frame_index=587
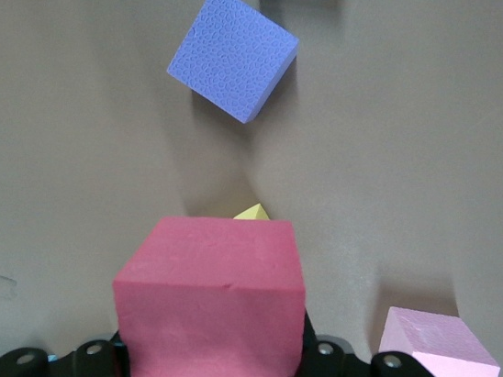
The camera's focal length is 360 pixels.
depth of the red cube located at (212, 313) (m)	0.11
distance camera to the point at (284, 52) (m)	0.22
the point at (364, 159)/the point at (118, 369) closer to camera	point at (118, 369)
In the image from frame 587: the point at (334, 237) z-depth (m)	0.30
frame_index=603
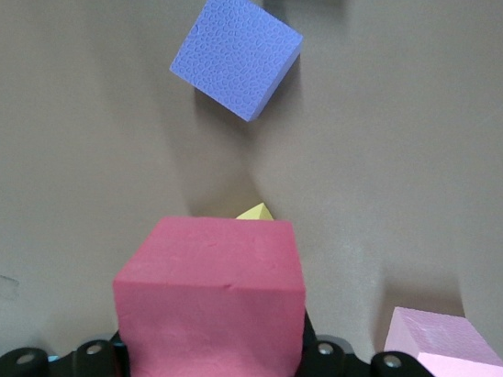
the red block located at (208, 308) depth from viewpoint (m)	0.11
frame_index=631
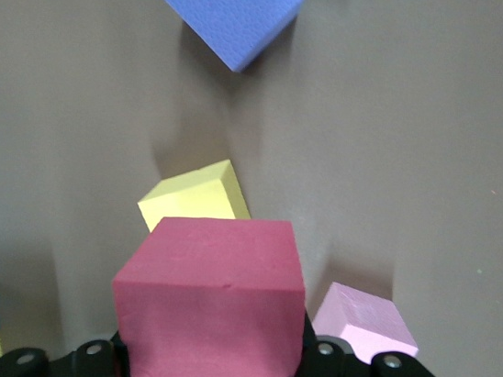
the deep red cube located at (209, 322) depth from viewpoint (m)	0.11
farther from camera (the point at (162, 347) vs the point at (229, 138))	point at (229, 138)
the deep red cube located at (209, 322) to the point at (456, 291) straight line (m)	0.29
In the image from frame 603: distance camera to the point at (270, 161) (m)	0.29
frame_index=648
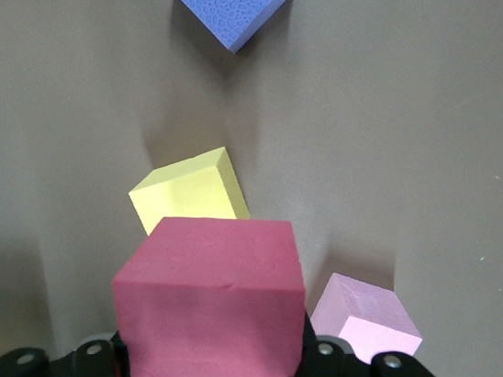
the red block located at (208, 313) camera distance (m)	0.11
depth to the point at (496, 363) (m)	0.34
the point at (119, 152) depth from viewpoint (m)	0.28
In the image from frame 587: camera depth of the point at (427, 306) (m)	0.30
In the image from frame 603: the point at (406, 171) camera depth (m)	0.28
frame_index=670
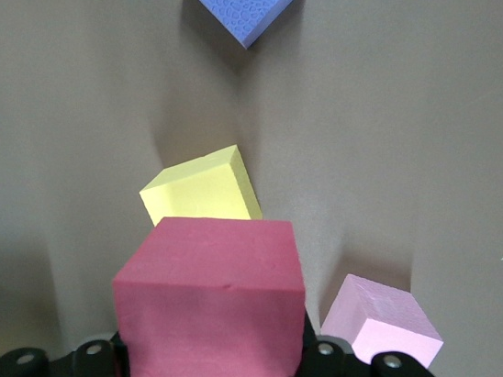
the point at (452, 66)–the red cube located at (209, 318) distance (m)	0.25
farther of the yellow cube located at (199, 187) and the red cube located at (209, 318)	yellow cube
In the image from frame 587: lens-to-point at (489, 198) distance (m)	0.28
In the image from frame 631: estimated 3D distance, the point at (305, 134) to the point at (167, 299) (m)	0.21
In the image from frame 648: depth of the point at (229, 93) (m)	0.27
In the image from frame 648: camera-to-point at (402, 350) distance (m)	0.26
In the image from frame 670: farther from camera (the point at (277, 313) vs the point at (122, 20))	point at (122, 20)
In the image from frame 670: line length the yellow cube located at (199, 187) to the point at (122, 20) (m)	0.14
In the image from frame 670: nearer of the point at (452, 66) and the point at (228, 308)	point at (228, 308)
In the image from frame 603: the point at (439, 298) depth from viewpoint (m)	0.30
